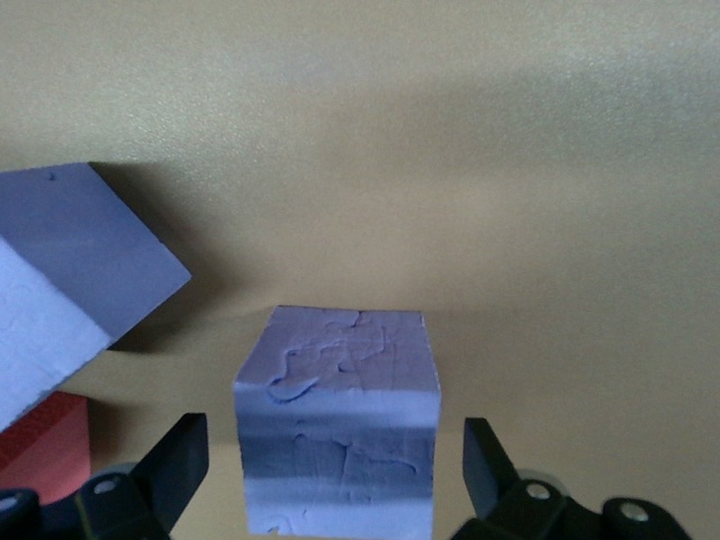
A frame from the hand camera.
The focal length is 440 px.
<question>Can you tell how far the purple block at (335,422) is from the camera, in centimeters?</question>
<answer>Roughly 13.1 cm.</answer>
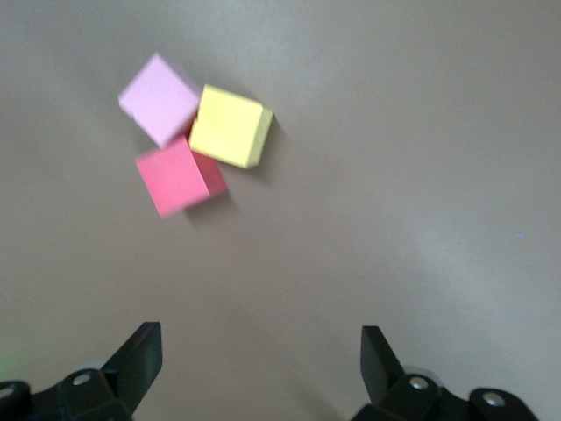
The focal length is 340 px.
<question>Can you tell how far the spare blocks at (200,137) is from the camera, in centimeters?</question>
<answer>Roughly 32.4 cm.</answer>
